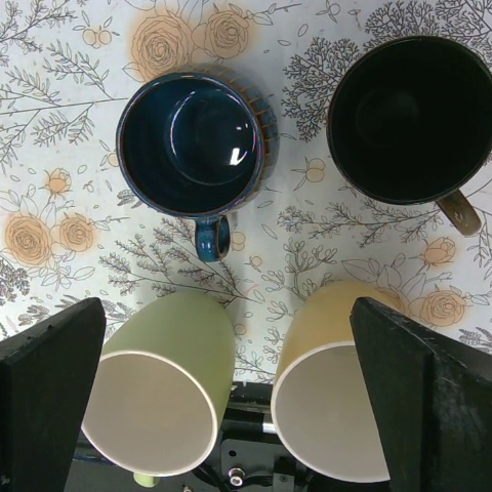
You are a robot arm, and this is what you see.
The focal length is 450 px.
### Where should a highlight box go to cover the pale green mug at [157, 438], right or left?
Left

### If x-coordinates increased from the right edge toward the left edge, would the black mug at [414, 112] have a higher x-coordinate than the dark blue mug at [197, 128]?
No

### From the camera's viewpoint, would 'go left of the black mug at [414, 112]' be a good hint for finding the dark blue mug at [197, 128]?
Yes

